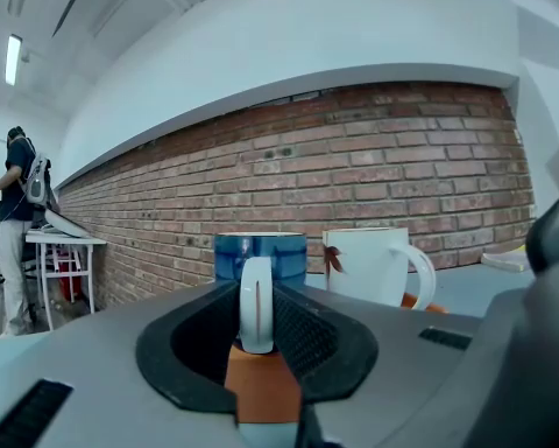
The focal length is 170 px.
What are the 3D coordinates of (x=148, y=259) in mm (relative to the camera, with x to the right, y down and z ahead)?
(-703, 217, 807)

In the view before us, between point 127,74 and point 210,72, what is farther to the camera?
point 127,74

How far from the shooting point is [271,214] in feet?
2.072

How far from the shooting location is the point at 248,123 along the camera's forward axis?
665 mm

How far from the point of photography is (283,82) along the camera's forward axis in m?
0.498

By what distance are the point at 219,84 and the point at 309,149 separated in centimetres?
46.3

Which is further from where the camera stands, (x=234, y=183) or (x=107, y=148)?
(x=107, y=148)

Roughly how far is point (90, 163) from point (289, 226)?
1781 mm

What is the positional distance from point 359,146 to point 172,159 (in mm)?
875

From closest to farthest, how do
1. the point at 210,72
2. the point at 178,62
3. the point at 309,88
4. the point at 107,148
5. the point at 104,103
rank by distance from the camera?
the point at 309,88 → the point at 210,72 → the point at 178,62 → the point at 107,148 → the point at 104,103

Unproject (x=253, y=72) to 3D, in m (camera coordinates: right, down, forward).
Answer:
(-0.082, -0.569, 0.517)

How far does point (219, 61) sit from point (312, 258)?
0.921m

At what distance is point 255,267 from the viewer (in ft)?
0.393

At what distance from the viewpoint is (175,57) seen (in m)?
0.668

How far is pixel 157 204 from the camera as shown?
0.800 meters

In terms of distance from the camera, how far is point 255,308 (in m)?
0.106

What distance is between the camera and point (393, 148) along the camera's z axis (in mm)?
523

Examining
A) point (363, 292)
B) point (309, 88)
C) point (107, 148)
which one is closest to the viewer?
point (363, 292)

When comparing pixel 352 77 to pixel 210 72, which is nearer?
pixel 352 77

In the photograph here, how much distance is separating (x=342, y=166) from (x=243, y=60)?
59.1 cm

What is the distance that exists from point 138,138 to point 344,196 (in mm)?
1116

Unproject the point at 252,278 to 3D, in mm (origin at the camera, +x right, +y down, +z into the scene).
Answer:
(-17, 36, 113)

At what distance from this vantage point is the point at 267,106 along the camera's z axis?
0.644 metres
